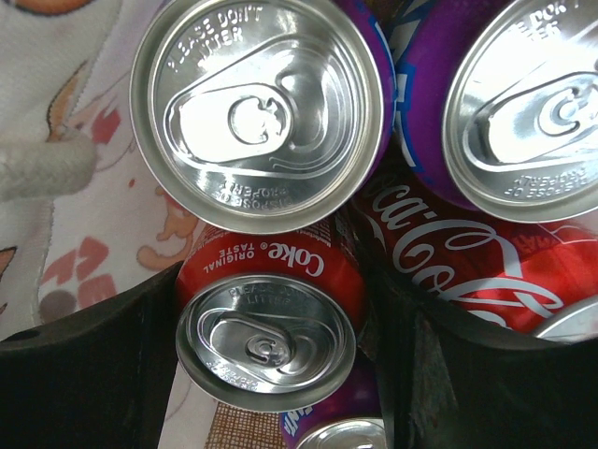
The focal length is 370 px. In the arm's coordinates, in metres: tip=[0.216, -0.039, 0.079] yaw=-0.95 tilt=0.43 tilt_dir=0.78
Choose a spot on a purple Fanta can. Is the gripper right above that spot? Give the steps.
Purple Fanta can: at (433, 33)
Where the gripper would land: (279, 269)
Offset right in the picture ≈ 0.037 m
Offset up in the picture ≈ 0.084 m
Picture right, in the arm's axes = (cos(yaw), sin(yaw)) = (cos(-0.95), sin(-0.95)) = (0.582, -0.813)
Picture up, in the arm's axes = (-sin(yaw), cos(yaw)) = (0.813, 0.582)
Move = offset right × picture right + offset up × picture up = 0.037 × (0.582, -0.813) + 0.084 × (0.813, 0.582) = (0.090, 0.019) m
New position = tip + move = (0.216, -0.039) + (0.090, 0.019) = (0.306, -0.020) m
Distance to move = √(0.090² + 0.019²) = 0.092 m
Lined up (within 0.02 m)? 0.092 ≥ 0.02, so no
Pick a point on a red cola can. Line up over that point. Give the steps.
Red cola can: at (275, 304)
Where the gripper would land: (279, 269)
Offset right in the picture ≈ 0.003 m
Offset up in the picture ≈ 0.016 m (as if seen from straight overhead; perspective puts the point's pixel below the landing spot)
Picture right, in the arm's axes = (cos(yaw), sin(yaw)) = (cos(-0.95), sin(-0.95)) = (0.582, -0.813)
Picture up, in the arm's axes = (-sin(yaw), cos(yaw)) = (0.813, 0.582)
Move = offset right × picture right + offset up × picture up = 0.003 × (0.582, -0.813) + 0.016 × (0.813, 0.582) = (0.015, 0.007) m
New position = tip + move = (0.216, -0.039) + (0.015, 0.007) = (0.231, -0.032) m
Distance to move = √(0.015² + 0.007²) = 0.017 m
Lined up to begin with (within 0.02 m)? 0.017 < 0.02, so yes
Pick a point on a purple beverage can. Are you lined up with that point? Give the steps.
Purple beverage can: at (346, 420)
Where the gripper would land: (279, 269)
Offset right in the picture ≈ 0.026 m
Offset up in the picture ≈ -0.031 m
Picture right, in the arm's axes = (cos(yaw), sin(yaw)) = (cos(-0.95), sin(-0.95)) = (0.582, -0.813)
Picture up, in the arm's axes = (-sin(yaw), cos(yaw)) = (0.813, 0.582)
Move = offset right × picture right + offset up × picture up = 0.026 × (0.582, -0.813) + (-0.031) × (0.813, 0.582) = (-0.010, -0.039) m
New position = tip + move = (0.216, -0.039) + (-0.010, -0.039) = (0.206, -0.078) m
Distance to move = √((-0.010)² + (-0.039)²) = 0.040 m
Lined up (within 0.02 m)? 0.040 ≥ 0.02, so no
